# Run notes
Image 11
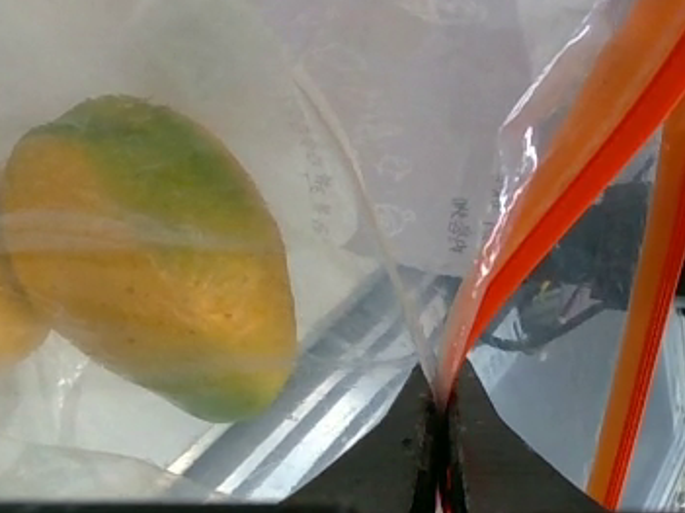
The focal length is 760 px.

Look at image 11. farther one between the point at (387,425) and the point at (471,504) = The point at (387,425)
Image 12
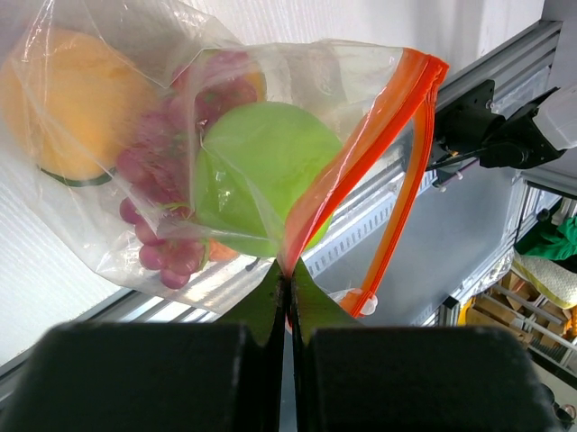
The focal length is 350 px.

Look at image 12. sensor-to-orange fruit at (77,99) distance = 229 mm
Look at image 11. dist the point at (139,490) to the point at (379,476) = 294 mm
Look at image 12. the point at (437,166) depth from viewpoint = 519 mm
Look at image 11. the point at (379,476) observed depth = 87 mm
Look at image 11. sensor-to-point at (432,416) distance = 111 mm
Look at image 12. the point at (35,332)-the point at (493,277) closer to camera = The point at (35,332)
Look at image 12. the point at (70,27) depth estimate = 224 mm
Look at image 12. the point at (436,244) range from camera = 665 mm
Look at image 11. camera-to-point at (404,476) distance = 87 mm
